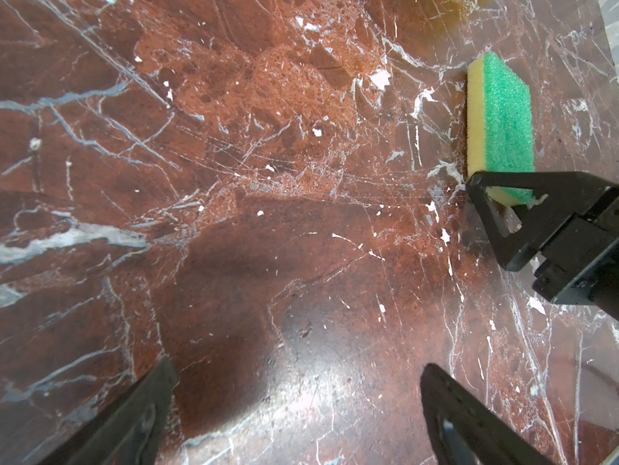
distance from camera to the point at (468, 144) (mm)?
239 mm.
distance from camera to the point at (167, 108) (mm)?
126 mm.
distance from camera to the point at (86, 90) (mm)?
111 mm.
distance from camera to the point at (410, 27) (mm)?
229 mm.
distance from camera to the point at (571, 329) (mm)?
284 mm.
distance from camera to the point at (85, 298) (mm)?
101 mm.
